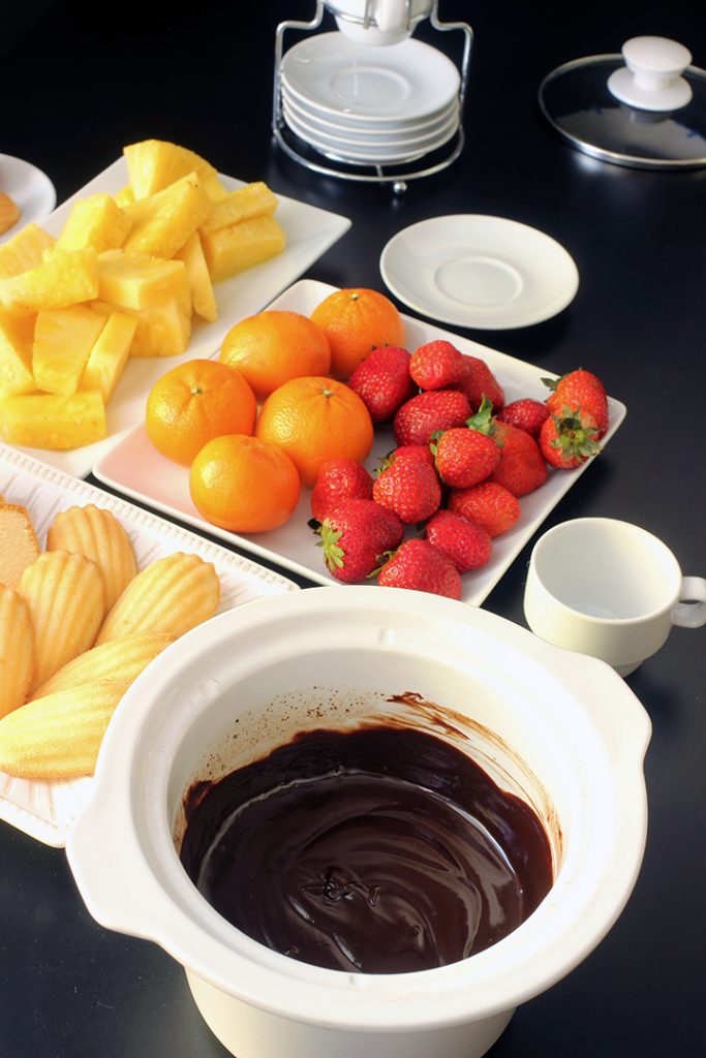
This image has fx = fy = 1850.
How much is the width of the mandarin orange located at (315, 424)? Roughly 6.1 cm
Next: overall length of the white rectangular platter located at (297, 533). Roughly 27.2 cm
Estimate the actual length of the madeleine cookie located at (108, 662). Roughly 6.9 cm
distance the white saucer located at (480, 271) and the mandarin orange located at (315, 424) Roughly 22.7 cm
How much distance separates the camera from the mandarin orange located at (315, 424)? Roughly 97.9 cm
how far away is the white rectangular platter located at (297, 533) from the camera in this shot Roughly 97.5 cm
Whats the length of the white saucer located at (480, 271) Roughly 12.3 cm
